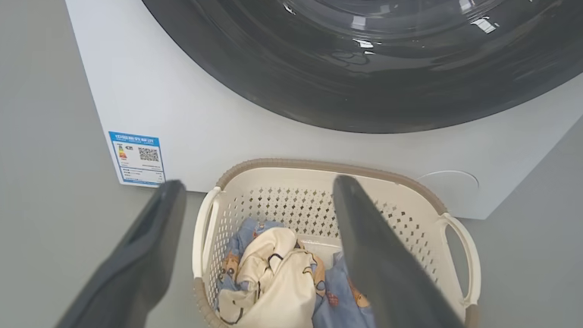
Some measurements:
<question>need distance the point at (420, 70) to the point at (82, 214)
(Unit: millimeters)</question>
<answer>Approx. 493 mm</answer>
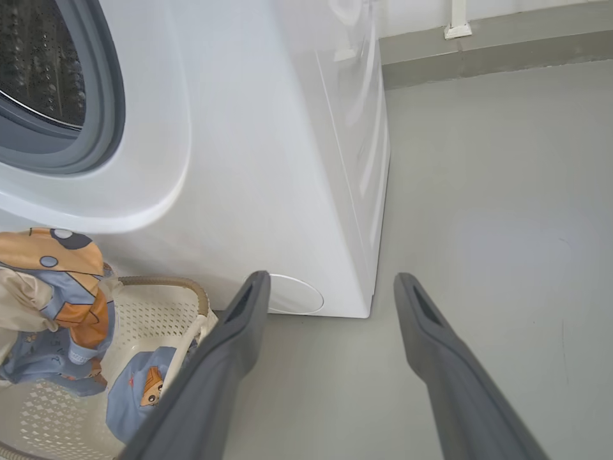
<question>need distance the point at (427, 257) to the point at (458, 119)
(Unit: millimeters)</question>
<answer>Approx. 403 mm</answer>
